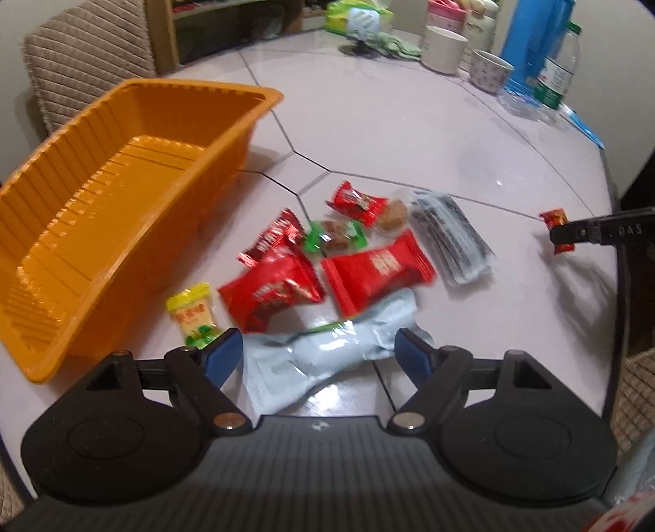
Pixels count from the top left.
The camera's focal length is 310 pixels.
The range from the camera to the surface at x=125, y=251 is 13.3 cm.
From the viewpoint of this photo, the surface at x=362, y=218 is 23.4 cm away.
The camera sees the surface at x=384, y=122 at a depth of 34.1 cm.
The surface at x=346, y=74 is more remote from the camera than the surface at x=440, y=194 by 18.5 cm.
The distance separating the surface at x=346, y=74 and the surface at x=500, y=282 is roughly 39.1 cm.
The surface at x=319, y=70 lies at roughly 42.9 cm from the camera.
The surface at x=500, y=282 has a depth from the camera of 22.1 cm.
